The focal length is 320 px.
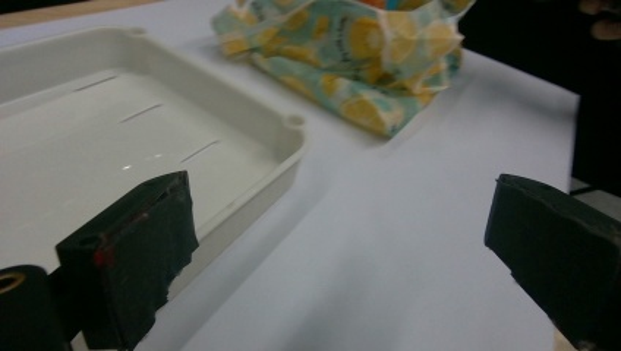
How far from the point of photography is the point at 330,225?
0.21 meters

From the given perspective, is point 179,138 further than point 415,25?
No

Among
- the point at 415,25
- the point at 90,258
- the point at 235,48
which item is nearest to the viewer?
the point at 90,258

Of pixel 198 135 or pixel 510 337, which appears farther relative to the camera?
pixel 198 135

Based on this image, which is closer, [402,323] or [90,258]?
[90,258]

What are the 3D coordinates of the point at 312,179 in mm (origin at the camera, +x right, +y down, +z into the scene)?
(1, 2, 236)

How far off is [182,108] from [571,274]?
261 mm

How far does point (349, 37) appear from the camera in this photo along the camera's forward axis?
0.925 ft

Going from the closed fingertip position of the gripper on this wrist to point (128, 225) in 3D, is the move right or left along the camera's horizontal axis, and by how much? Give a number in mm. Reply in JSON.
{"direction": "left", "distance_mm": 47}

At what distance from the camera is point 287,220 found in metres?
0.21

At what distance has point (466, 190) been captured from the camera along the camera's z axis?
25.8cm

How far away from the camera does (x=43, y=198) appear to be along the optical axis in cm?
18.5

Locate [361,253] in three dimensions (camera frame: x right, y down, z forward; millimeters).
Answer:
(31, 49, 199)

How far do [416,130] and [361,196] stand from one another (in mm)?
114

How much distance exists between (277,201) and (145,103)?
5.55 inches

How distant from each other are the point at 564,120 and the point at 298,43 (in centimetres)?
32.9

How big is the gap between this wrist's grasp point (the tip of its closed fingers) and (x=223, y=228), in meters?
0.08

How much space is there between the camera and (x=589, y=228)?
6.3 centimetres

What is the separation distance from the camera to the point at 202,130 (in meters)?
0.25

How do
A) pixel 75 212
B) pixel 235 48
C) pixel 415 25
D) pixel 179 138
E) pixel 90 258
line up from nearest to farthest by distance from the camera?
pixel 90 258 < pixel 75 212 < pixel 179 138 < pixel 415 25 < pixel 235 48

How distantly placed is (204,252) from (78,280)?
0.361ft

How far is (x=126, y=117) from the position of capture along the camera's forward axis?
0.793ft

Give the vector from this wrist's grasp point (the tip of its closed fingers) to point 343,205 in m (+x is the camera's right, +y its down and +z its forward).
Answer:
(0.013, 0.013, 0.110)

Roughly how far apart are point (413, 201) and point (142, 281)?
20.5 centimetres

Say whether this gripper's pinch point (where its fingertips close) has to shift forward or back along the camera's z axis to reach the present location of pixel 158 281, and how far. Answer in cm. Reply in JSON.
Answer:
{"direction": "back", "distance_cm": 4.0}

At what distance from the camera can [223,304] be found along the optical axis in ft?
0.53

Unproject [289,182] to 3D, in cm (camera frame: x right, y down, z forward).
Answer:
(-1.4, 0.4, 21.4)
